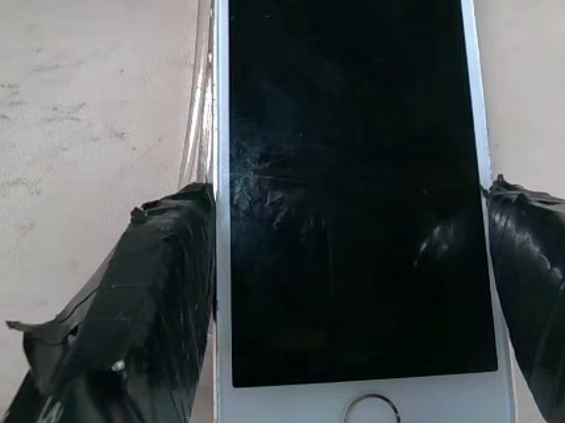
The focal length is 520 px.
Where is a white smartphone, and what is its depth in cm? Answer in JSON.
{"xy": [362, 355], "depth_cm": 9.0}
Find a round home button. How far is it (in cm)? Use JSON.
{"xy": [372, 417], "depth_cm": 8.8}
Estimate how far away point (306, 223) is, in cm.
9.5
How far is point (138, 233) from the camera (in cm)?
7.6
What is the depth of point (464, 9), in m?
0.110
